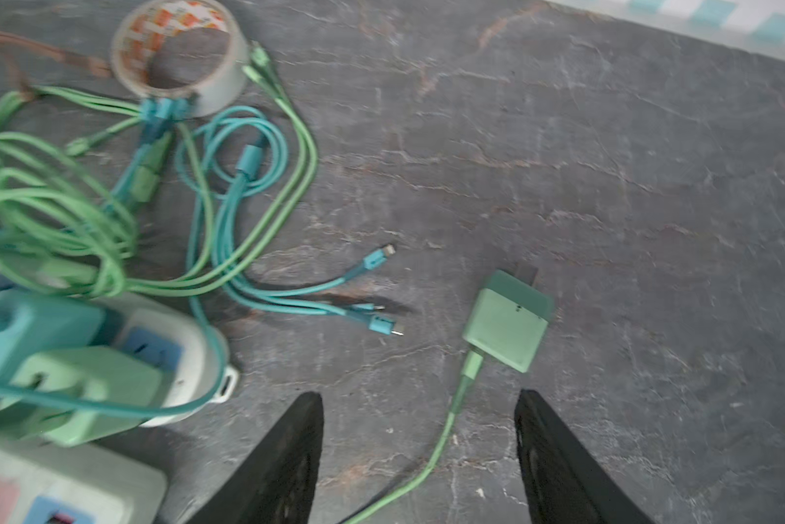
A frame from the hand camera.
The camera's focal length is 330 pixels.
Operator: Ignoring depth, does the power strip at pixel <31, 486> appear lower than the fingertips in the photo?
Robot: Yes.
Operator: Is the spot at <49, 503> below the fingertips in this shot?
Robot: Yes.
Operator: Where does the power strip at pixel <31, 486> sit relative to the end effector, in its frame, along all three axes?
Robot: I'd say 0.199 metres to the left, 0.096 metres down and 0.032 metres forward.
